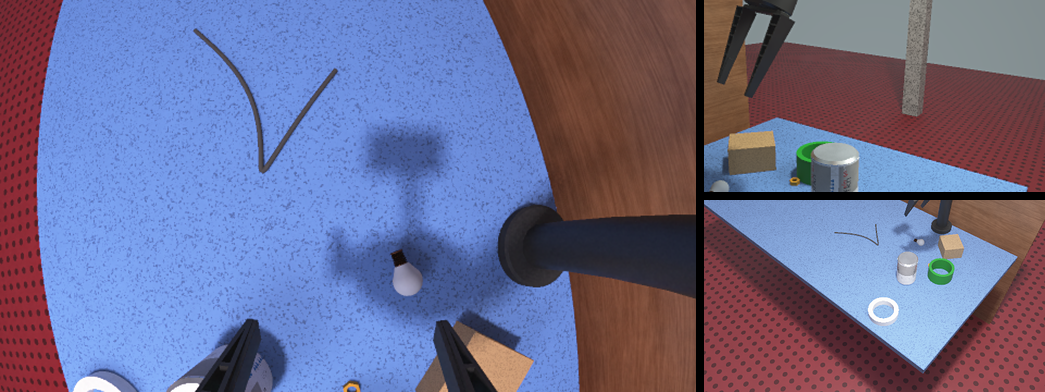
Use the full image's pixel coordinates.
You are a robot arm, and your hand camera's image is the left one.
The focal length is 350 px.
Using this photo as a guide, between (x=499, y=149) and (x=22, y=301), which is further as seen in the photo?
(x=22, y=301)

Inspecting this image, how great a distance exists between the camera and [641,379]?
1.043 feet

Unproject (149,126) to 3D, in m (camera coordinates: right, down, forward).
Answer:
(-0.232, -0.082, 0.353)

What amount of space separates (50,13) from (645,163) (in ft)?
7.152

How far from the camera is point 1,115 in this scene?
1.005 meters

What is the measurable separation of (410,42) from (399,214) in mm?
204

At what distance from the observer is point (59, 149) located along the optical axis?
0.345m

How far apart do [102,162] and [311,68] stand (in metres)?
0.276

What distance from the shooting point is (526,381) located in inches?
12.73

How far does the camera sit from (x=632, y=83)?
30.2 centimetres

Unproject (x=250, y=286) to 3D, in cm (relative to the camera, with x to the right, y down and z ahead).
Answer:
(-9.9, 9.2, 33.1)

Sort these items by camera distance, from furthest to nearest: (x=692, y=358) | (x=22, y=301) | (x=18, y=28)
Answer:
(x=18, y=28) → (x=22, y=301) → (x=692, y=358)

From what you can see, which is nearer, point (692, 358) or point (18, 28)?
point (692, 358)

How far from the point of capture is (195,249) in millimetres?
335

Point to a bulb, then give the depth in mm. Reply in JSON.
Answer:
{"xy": [406, 274], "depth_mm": 312}

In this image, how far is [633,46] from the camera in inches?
11.03

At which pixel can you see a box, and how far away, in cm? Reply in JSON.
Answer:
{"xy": [489, 359], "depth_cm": 27.6}

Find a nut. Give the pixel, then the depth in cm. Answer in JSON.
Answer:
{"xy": [351, 384], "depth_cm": 31.1}

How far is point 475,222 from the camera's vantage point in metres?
0.349

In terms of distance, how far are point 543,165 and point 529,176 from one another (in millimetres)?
25
